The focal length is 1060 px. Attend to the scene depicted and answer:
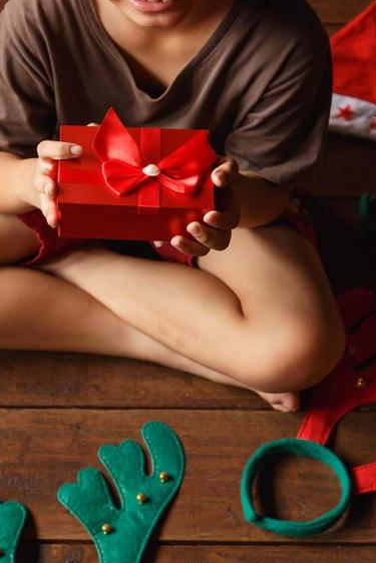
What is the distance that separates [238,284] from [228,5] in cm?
31

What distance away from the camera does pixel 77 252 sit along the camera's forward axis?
48.6 inches

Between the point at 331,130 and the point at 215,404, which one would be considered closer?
the point at 215,404

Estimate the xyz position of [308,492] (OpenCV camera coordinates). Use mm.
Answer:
(133, 233, 1202)

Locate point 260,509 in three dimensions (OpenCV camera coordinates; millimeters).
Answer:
(79, 249, 1188)

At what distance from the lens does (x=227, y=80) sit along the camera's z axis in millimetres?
1072

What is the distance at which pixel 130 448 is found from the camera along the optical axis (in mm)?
1201

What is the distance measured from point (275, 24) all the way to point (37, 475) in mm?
553

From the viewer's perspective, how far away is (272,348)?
1153 mm

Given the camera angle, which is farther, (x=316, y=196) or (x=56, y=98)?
(x=316, y=196)

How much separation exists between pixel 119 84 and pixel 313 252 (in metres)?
0.30

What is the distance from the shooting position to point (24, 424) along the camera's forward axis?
47.8 inches

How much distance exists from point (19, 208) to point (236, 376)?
0.30 m

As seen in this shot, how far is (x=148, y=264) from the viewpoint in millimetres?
1224

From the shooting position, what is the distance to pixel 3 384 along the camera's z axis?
1237 millimetres

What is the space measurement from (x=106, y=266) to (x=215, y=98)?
252mm

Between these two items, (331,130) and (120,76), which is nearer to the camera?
(120,76)

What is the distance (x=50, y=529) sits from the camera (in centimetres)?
116

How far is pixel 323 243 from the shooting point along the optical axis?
1.37 m

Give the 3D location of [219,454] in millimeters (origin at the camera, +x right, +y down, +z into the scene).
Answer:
(35, 194, 1213)

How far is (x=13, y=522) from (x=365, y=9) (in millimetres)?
915
